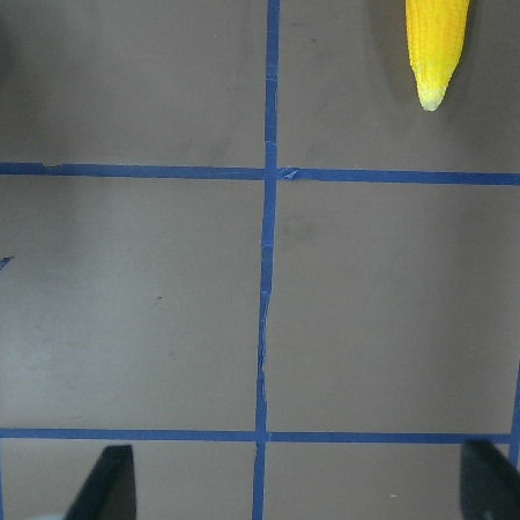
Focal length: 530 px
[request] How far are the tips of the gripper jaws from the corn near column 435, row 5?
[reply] roughly 0.359 meters
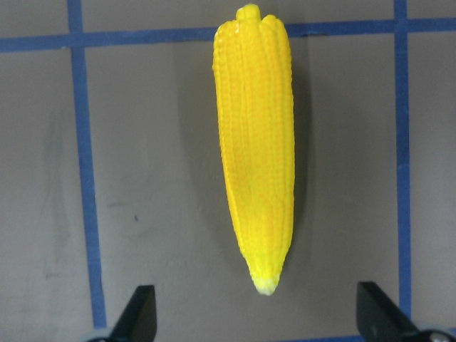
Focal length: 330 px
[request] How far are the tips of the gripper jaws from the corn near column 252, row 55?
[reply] roughly 0.133 meters
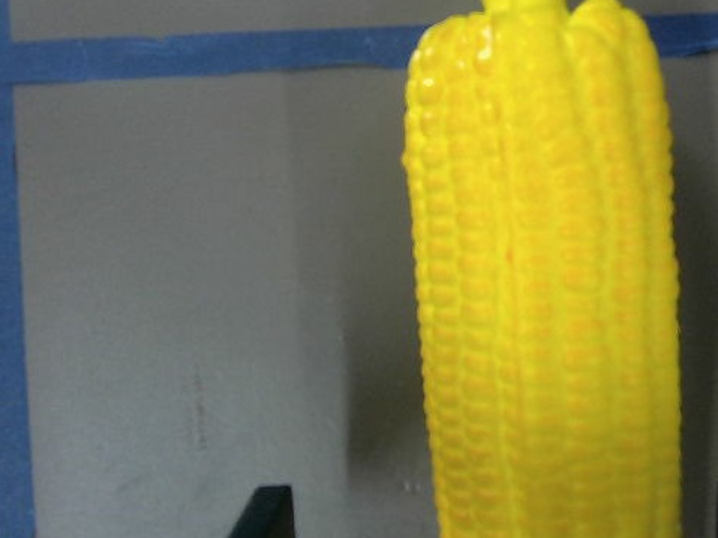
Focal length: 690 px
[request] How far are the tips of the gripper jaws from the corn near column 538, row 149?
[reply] roughly 0.088 meters
